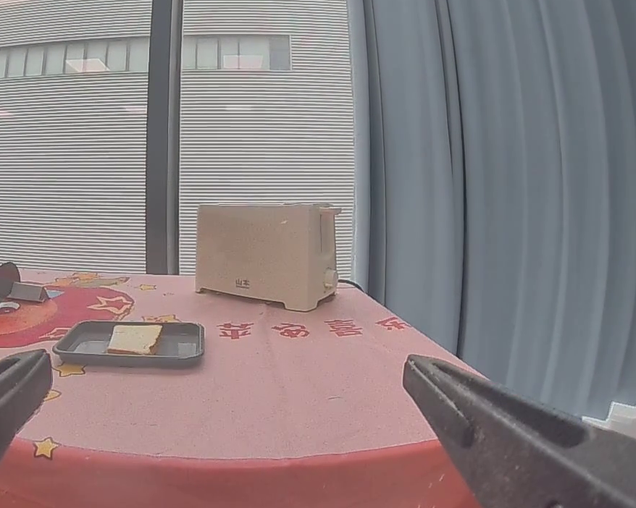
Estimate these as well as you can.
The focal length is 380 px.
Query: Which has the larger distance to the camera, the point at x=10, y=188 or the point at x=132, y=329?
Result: the point at x=10, y=188
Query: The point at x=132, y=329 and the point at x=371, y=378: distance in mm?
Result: 268 mm
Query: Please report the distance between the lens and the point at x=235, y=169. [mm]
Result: 1119 mm
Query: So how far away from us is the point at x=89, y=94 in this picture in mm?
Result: 989 mm
